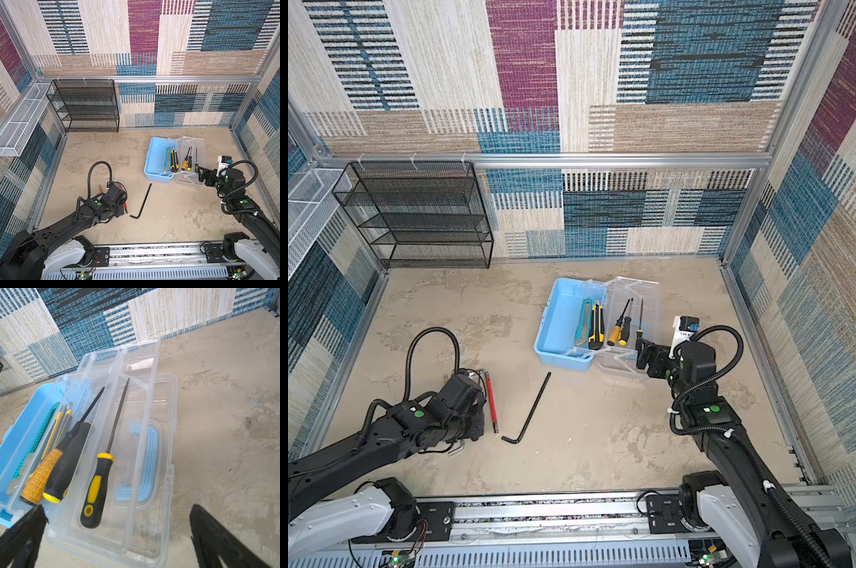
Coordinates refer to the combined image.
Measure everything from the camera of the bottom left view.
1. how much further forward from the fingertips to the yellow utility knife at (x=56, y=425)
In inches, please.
6.7 inches.
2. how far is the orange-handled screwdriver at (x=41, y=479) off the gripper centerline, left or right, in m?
0.074 metres to the left.
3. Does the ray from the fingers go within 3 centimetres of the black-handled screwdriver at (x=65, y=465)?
No.
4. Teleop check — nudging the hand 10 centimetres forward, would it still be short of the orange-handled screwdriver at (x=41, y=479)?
No.
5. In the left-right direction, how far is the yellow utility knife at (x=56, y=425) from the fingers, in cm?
9.6 centimetres to the left.
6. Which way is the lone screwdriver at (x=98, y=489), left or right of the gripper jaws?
Left.
